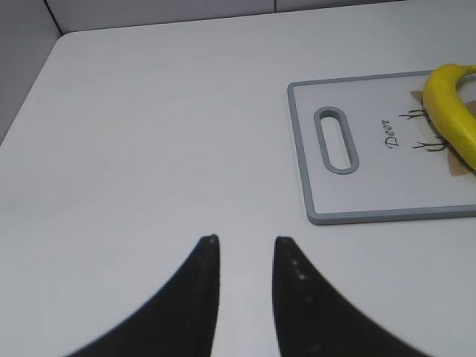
Measured from the fingertips, the plastic banana at (455, 104) is 39.2 cm away.
Relative to the end effector, the cutting board at (320, 187) falls on the right.
Depth-wise, along the approach, the cutting board at (320, 187) lies in front of the fingers by 26.3 cm.
